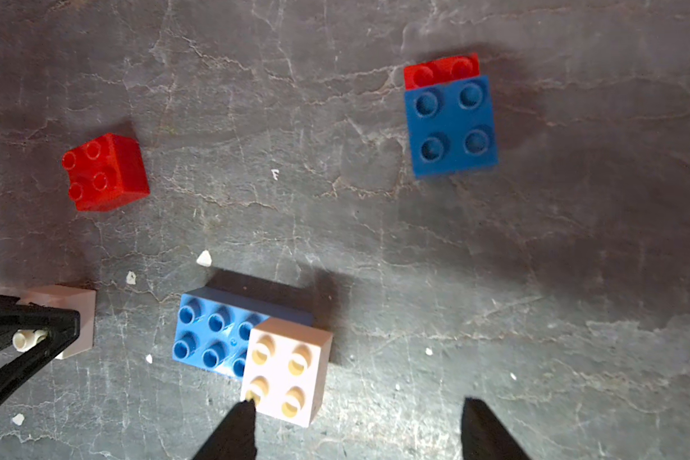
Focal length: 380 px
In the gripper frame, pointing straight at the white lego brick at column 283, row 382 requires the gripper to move down.
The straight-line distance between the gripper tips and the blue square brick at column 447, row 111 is 10.5cm.
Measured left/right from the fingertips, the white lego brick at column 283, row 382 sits 3.0cm to the left.
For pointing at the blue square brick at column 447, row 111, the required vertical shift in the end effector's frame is up.
